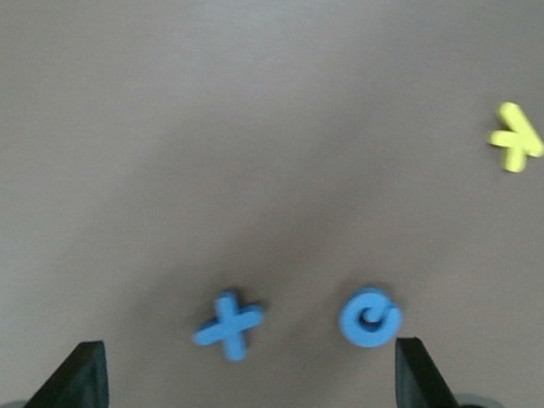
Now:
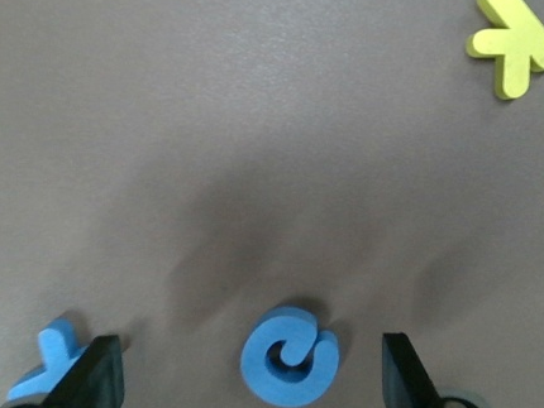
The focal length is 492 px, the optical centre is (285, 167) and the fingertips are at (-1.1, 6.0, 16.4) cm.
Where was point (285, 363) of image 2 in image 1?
[367, 320]
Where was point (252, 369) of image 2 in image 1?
[346, 324]
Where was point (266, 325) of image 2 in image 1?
[356, 298]
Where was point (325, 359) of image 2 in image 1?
[393, 318]
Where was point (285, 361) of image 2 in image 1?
[367, 320]
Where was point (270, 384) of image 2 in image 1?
[357, 333]
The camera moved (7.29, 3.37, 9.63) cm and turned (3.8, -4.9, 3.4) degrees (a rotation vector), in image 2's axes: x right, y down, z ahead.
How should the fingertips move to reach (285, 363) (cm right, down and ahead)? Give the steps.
Match in image 1: (367, 320)
Lens distortion: small
With the camera's turn undone = (367, 320) rotated by (-3.8, 4.9, -3.4) degrees = (424, 353)
Disparity in x = 424 - 285 = 139 px
Pixels from centre = 424 - 285 = 139 px
Depth = (focal length · move right - pixels from centre · move ahead) / disparity = (492 · 7.29 - 139 · 9.63) / 139 = (3586.68 - 1338.57) / 139 = 2248.11 / 139 = 16.2 cm
Right of the camera = (x - centre x) · depth / focal length = (285 - 285) · 16.2 / 492 = 0.0 cm
Down from the camera = (y - centre y) · depth / focal length = (363 - 167) · 16.2 / 492 = 6.5 cm
Offset = (right, down, depth) - fingertips = (0.0, 6.5, 16.2) - (-1.1, 6.0, 16.4) = (1.1, 0.5, -0.2) cm
Is that point where the fingertips would close? yes
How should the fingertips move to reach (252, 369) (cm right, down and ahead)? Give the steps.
Match in image 1: (346, 324)
Lens distortion: small
With the camera's turn undone = (346, 324) rotated by (-3.8, 4.9, -3.4) degrees = (402, 358)
Disparity in x = 402 - 252 = 150 px
Pixels from centre = 402 - 285 = 117 px
Depth = (focal length · move right - pixels from centre · move ahead) / disparity = (492 · 7.29 - 117 · 9.63) / 150 = (3586.68 - 1126.71) / 150 = 2459.97 / 150 = 16.4 cm
Right of the camera = (x - centre x) · depth / focal length = (252 - 285) · 16.4 / 492 = -1.1 cm
Down from the camera = (y - centre y) · depth / focal length = (369 - 167) · 16.4 / 492 = 6.7 cm
Offset = (right, down, depth) - fingertips = (-1.1, 6.7, 16.4) - (-1.1, 6.0, 16.4) = (0.0, 0.7, 0.0) cm
Is that point where the fingertips would close? yes
